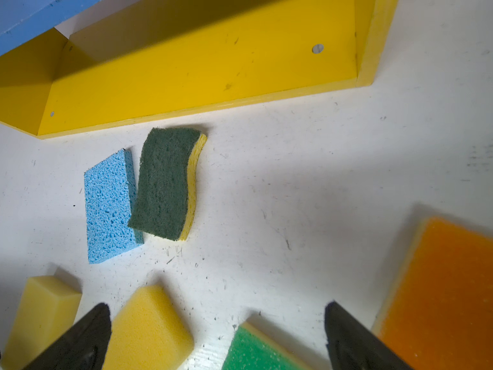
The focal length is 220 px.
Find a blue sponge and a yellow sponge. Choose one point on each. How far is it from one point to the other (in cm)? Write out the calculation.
Blue sponge: at (110, 192), depth: about 27.1 cm
Yellow sponge: at (50, 300), depth: about 25.4 cm
Offset in the image plane: about 13.5 cm
Depth offset = 27.1 - 25.4 = 1.7 cm
Total distance = sqrt(offset in the image plane^2 + depth offset^2) = sqrt(13.5^2 + 1.7^2) = 13.6 cm
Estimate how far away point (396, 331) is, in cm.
13.2
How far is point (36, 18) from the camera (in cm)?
15.6
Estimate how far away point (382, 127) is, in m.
0.17
